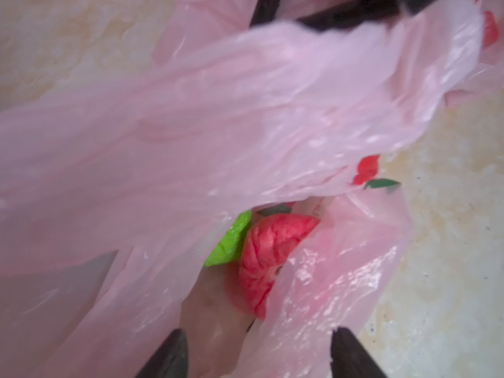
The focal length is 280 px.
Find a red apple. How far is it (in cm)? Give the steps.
Position in the image: (270, 251)
Edge pixels: (244, 294), (291, 213)
Span in pixels = √((291 − 244)² + (294 − 213)²) = 94 px
Physical span ≈ 5.7 cm
Distance = focal length × physical span / span in pixels = 280 × 5.7 / 94 = 17.0 cm
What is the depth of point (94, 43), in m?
0.31
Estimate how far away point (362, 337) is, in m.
0.20
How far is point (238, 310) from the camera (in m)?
0.21
